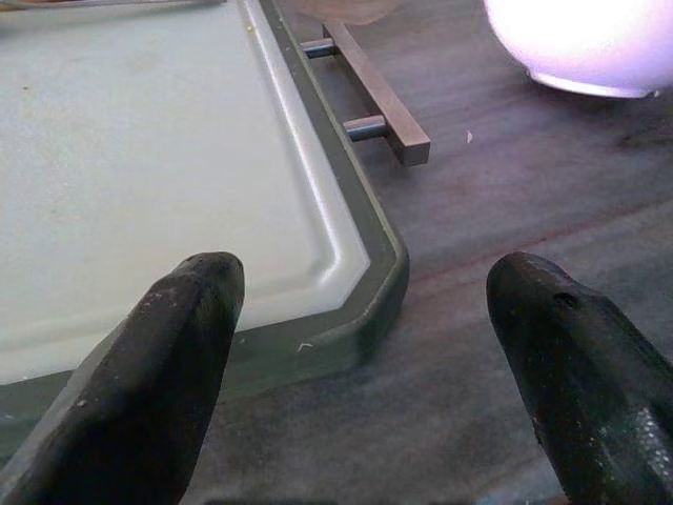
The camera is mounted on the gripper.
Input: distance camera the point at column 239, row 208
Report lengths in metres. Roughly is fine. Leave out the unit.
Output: 0.14
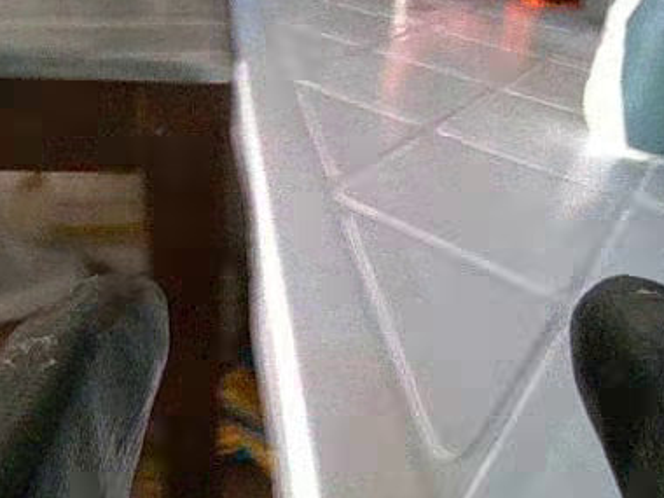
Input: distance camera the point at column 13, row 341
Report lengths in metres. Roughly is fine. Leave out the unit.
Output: 0.08
